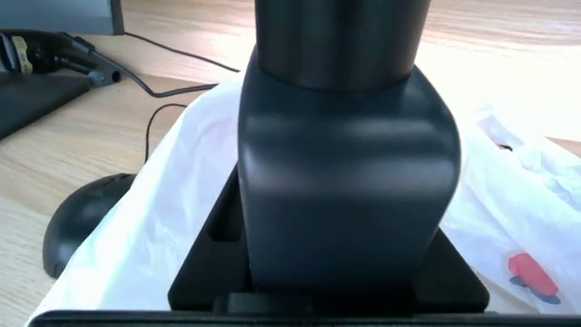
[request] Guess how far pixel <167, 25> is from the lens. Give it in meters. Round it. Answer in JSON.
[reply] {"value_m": 0.41}
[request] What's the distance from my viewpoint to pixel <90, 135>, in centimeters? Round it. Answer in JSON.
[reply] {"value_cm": 33}
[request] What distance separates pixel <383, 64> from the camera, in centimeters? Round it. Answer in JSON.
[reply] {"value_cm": 5}
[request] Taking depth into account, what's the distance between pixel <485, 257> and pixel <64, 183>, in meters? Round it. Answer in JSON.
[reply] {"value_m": 0.34}
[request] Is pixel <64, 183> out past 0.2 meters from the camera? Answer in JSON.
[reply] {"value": true}
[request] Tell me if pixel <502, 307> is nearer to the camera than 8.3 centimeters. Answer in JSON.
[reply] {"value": false}
